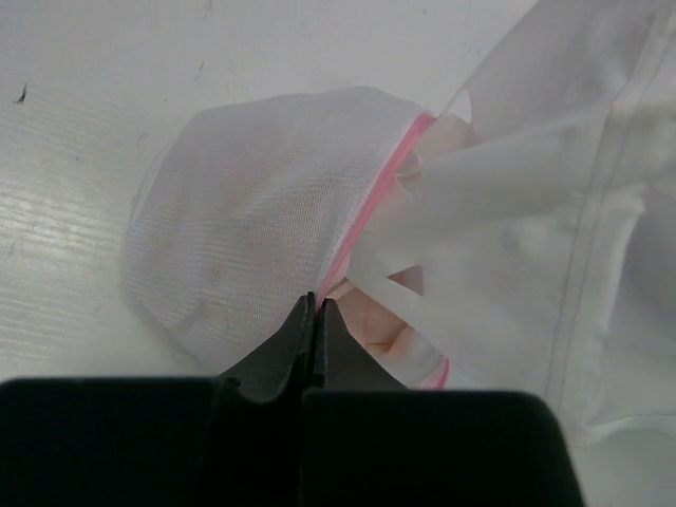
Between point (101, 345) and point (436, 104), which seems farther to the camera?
point (436, 104)

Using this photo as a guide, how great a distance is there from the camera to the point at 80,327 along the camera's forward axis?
236 millimetres

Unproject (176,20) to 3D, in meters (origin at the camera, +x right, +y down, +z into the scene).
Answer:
(-0.111, -0.164, 0.285)

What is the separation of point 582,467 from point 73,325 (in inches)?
21.55

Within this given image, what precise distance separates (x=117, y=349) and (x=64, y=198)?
3.69 inches

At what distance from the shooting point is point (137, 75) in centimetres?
26.7

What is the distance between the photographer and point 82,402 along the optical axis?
33 mm

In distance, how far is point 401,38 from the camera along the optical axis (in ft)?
1.307

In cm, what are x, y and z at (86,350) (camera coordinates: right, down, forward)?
(-14.4, 5.4, 23.6)

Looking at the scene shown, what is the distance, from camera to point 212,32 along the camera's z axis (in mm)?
298

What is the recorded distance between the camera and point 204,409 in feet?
0.110

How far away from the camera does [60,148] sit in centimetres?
24.0

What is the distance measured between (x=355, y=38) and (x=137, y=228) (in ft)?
0.833

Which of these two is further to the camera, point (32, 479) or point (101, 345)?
point (101, 345)

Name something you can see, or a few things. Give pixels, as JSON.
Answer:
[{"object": "white mesh pouch", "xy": [243, 222]}]

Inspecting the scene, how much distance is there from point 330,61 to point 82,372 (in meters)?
0.294

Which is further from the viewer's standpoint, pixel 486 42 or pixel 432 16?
pixel 486 42

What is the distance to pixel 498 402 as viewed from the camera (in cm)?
3.3
